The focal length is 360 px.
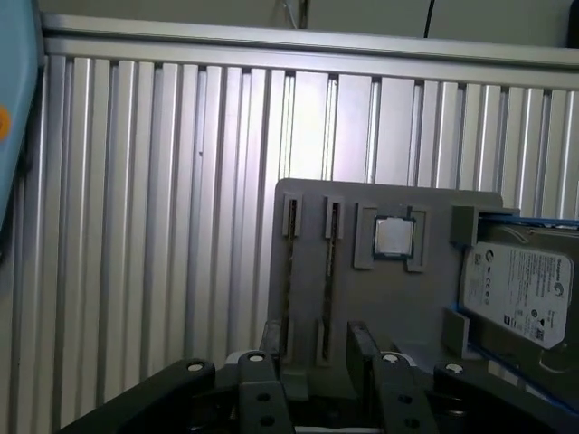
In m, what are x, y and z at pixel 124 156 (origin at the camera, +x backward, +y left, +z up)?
(-0.323, 0.151, 0.059)

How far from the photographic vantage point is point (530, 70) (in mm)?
325

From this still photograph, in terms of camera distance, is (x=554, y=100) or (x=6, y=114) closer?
(x=6, y=114)

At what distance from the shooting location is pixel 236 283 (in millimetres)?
329

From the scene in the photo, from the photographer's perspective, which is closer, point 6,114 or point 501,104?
point 6,114

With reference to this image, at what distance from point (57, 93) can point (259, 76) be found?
184 millimetres

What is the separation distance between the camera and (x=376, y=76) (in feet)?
1.062

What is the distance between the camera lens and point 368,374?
114 millimetres

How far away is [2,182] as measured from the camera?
0.294 meters

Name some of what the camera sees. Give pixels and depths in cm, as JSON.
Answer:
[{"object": "gray holder", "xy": [389, 297], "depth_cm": 32.3}]

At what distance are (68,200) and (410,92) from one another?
1.077 ft

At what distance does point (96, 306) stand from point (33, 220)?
0.320 feet

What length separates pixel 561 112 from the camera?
1.071 ft

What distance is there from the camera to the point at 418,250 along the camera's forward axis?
1.027ft

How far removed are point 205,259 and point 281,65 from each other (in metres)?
0.189

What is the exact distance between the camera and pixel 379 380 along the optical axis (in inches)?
3.85

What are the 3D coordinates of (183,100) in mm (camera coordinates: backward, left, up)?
(-322, 97, 109)
